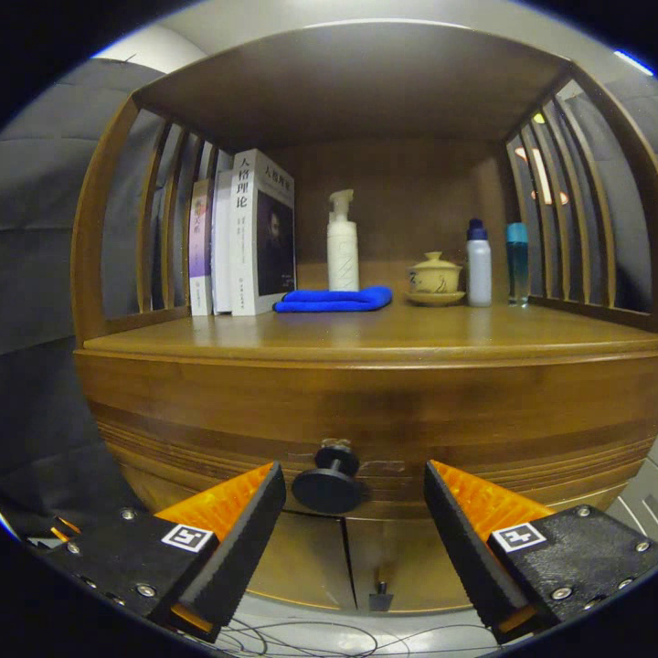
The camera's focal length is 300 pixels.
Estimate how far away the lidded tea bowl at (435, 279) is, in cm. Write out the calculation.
True span ≈ 7.3 cm
Edges: (408, 279), (461, 279)
Apparent span = 461 - 408 = 53 px
Distance from the camera = focal length × true span / apparent span = 300 × 7.3 / 53 = 41.3 cm
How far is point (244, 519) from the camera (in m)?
0.085
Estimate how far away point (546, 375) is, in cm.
15.6
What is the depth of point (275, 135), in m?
0.411
